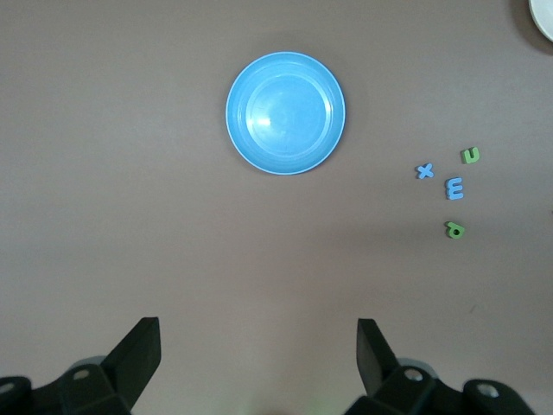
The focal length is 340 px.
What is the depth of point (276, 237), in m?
0.620
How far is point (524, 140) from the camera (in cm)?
57.0
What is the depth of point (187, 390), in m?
0.688
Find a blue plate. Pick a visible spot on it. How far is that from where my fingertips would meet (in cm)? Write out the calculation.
Where the fingertips would meet: pixel (258, 337), depth ~ 16.4 cm
Blue plate: pixel (285, 104), depth ~ 57.1 cm
Ahead = object depth - fingertip depth = 57.1 - 16.4 = 40.7 cm
Right of the fingertips ~ 2.1 cm
Down from the fingertips ~ -24.5 cm
Straight-line distance = sqrt(ahead**2 + right**2 + down**2) = sqrt(40.7**2 + 2.1**2 + (-24.5)**2) = 47.6 cm
